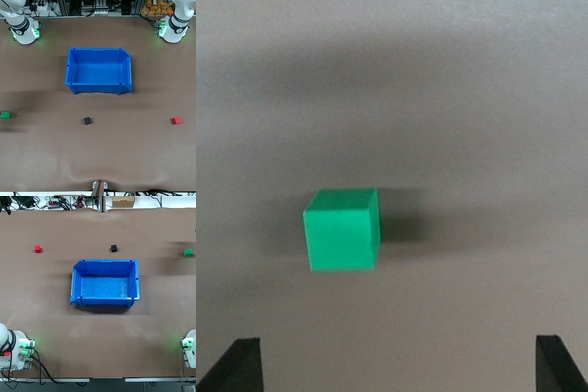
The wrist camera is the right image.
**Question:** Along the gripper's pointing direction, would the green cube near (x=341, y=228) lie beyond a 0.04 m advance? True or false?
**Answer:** true

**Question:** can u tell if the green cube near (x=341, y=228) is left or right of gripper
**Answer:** left

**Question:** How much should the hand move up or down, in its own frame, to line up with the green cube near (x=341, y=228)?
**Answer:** 0.022 m up

